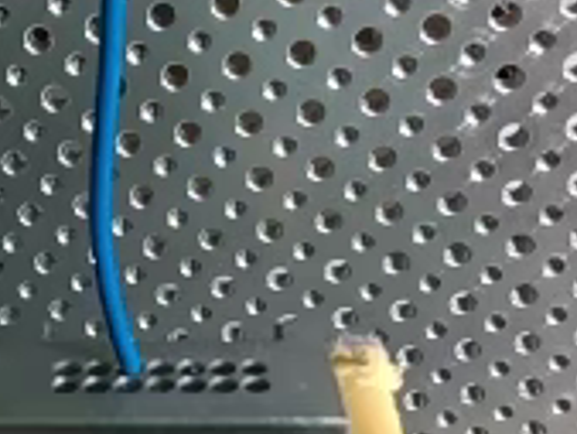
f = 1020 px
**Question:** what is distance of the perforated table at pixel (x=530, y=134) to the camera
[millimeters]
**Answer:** The depth is 338 millimeters.

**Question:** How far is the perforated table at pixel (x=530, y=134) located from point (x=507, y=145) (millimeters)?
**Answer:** 8 millimeters or so.

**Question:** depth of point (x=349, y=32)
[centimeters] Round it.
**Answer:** Point (x=349, y=32) sits about 32 centimeters away.

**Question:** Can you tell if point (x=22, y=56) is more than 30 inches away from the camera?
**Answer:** no

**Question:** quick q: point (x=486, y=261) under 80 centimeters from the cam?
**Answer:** yes

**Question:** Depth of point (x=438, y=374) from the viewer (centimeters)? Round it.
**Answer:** Maybe 39 centimeters.

